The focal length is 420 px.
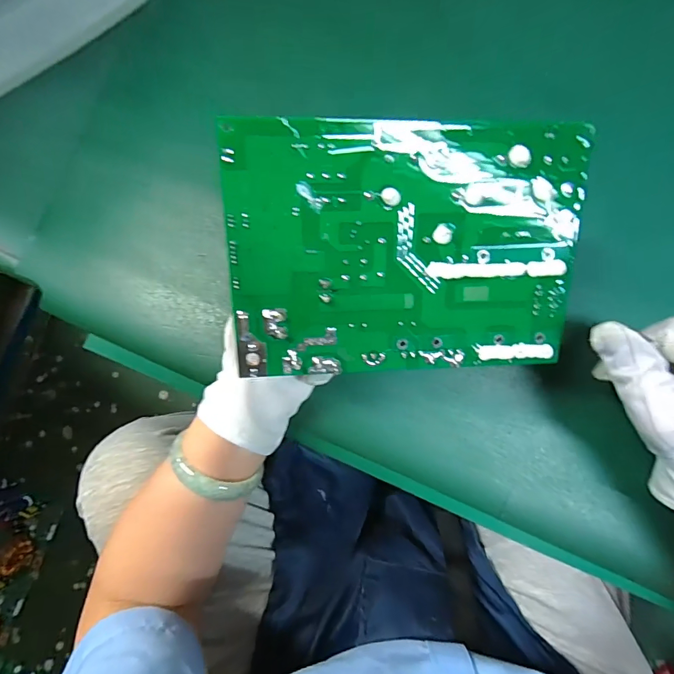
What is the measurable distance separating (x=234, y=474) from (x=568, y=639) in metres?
0.34

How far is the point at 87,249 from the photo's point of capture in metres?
0.36

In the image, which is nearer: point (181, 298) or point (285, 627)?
point (181, 298)

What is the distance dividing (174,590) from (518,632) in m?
0.30

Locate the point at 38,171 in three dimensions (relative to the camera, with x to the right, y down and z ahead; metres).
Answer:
(-0.265, -0.147, 0.370)

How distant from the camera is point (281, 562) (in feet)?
1.34

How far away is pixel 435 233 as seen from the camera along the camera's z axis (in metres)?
0.23

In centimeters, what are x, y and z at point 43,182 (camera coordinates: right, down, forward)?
(-25.9, -13.6, 36.8)

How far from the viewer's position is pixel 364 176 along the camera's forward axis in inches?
8.63

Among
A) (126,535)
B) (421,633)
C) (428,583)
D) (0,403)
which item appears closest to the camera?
(126,535)

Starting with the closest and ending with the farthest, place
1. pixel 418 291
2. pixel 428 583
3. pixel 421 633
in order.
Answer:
pixel 418 291
pixel 421 633
pixel 428 583

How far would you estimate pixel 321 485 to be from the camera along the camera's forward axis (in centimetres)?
49.6

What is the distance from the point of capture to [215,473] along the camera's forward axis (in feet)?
0.95

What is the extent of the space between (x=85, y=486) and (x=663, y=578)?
0.46 metres

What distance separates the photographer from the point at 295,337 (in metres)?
0.24

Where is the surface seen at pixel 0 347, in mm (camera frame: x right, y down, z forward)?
(-697, 22, 864)

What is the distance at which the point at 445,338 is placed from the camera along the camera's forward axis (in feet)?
0.82

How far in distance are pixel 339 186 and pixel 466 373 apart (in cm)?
18.3

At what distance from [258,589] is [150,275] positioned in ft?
0.99

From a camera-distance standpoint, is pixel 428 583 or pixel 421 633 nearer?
pixel 421 633

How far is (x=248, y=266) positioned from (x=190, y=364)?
14.5 centimetres

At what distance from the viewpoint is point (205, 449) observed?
290mm
